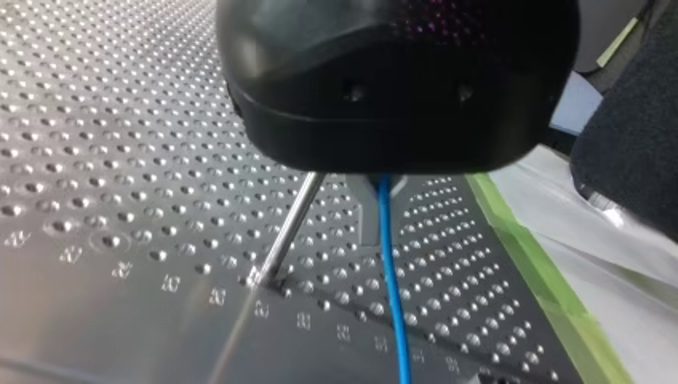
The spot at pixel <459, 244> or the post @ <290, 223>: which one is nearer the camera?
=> The post @ <290, 223>
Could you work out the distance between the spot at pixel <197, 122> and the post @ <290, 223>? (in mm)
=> Roughly 161mm
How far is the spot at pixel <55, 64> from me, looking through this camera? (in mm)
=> Roughly 321mm
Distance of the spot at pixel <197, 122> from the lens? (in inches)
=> Roughly 13.5in
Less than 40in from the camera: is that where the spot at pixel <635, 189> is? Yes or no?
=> Yes
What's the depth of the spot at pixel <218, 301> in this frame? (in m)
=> Roughly 0.208m
